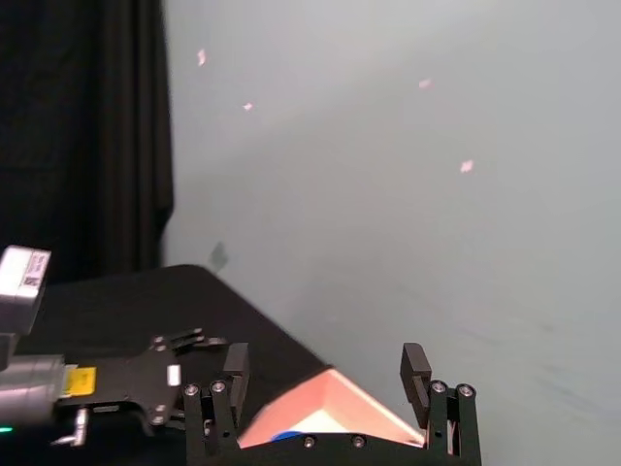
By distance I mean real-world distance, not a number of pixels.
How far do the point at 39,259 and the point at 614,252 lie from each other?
46.7 cm

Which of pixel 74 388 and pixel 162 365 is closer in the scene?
pixel 74 388

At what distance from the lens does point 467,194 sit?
0.44 m

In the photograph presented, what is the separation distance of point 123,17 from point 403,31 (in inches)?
25.78

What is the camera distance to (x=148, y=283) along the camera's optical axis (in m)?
0.78

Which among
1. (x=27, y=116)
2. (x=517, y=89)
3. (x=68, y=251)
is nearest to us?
(x=517, y=89)

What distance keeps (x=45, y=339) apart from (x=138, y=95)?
1.863 feet

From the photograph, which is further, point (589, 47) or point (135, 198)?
point (135, 198)

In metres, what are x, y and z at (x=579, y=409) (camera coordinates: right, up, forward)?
(0.278, -0.180, 0.388)

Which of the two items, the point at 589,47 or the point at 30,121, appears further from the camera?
the point at 30,121

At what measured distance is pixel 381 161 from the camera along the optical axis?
521 mm

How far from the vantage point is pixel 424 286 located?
49.8 cm

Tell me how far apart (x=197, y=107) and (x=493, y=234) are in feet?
2.20

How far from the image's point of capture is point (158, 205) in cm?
95.8

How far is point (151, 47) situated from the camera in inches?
34.47

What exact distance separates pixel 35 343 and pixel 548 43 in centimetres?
75.5

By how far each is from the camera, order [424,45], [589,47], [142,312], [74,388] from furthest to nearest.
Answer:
1. [142,312]
2. [424,45]
3. [589,47]
4. [74,388]

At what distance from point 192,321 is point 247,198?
9.93 inches

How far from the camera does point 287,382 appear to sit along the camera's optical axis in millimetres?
579

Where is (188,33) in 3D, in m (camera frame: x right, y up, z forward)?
(-0.260, 0.435, 0.826)

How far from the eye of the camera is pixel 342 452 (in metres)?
0.10

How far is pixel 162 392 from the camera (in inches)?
13.50

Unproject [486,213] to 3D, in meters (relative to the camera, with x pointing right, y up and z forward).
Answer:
(0.202, 0.023, 0.430)
